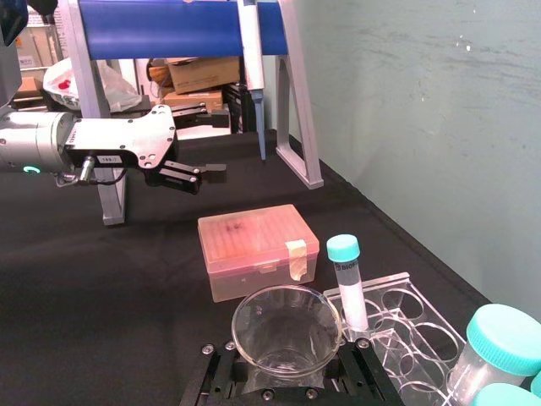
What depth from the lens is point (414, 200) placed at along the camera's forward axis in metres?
0.82

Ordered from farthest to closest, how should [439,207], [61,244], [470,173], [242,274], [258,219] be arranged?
[439,207]
[470,173]
[61,244]
[258,219]
[242,274]

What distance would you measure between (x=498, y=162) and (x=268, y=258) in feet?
1.66

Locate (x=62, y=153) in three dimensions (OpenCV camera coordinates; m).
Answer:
(-0.188, -0.046, 0.301)

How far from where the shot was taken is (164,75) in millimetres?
1992

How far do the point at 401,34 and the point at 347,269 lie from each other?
2.405 feet

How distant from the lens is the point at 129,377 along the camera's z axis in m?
0.27

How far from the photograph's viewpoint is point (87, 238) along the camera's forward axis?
1.418 ft

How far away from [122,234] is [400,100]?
27.19 inches

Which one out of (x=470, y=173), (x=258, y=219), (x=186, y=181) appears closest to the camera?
(x=186, y=181)

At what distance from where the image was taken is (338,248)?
0.742 ft

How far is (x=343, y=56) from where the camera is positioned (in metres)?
0.99

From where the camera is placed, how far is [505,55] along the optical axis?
549 millimetres

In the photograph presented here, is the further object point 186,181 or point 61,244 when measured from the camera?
point 61,244

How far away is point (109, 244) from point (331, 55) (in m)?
0.91

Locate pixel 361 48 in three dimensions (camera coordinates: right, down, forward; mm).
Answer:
(253, -426, 908)

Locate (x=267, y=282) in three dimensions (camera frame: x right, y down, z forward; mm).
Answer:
(-1, 83, 349)

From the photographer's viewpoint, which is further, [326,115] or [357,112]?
[326,115]

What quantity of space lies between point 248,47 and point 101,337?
0.39 m

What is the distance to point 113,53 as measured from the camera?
41.0 cm

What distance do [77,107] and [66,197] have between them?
0.72 metres

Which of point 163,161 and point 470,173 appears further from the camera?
point 470,173

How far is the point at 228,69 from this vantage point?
1.78 m
